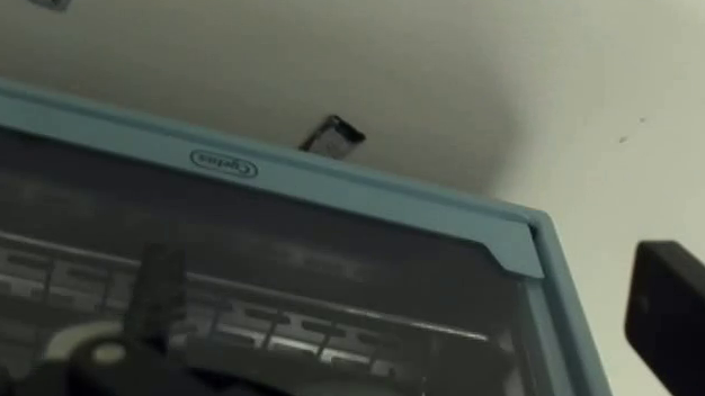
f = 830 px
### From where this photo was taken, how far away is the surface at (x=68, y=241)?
27.5 cm

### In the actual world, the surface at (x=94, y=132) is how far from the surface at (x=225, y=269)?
7.4 cm

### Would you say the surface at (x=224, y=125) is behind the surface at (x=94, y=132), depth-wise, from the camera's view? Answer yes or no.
yes

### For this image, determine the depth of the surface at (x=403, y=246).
31.9 cm

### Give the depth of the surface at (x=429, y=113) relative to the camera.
36.1 cm

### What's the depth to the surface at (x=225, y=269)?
28.9 cm

